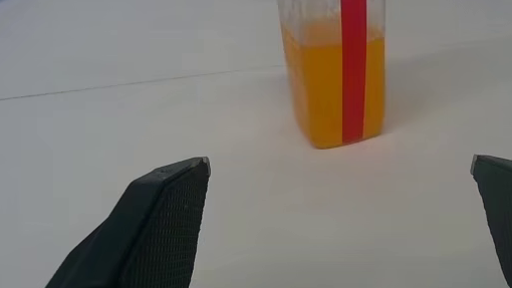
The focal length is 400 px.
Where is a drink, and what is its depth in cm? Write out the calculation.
Position in the image: (330, 93)
Edges: (279, 21), (384, 19)
Apparent size = sqrt((384 - 279)^2 + (21 - 19)^2) = 105 px
Actual size: about 4.9 cm
Distance = focal length * actual size / apparent size = 400 * 4.9 / 105 = 18.7 cm
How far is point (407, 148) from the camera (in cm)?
22.0
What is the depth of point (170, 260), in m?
0.074
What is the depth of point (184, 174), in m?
0.087
